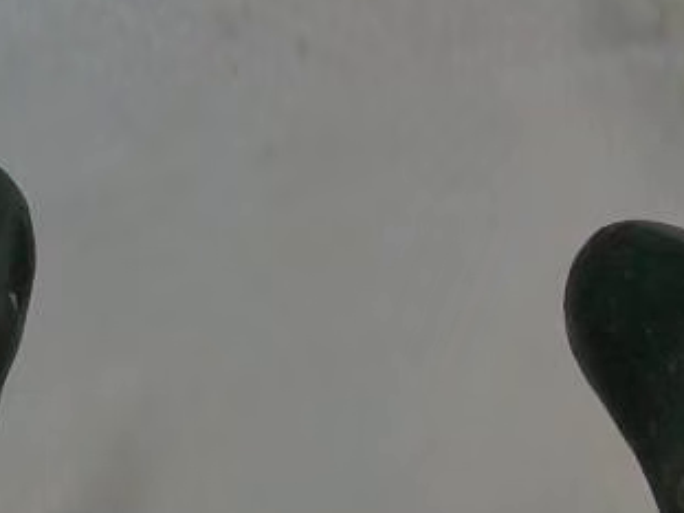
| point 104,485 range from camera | 28cm |
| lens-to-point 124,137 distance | 22cm |
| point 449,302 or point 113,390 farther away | point 449,302 |
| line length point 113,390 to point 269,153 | 8cm |
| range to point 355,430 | 32cm |
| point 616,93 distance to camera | 29cm |
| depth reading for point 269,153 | 24cm |
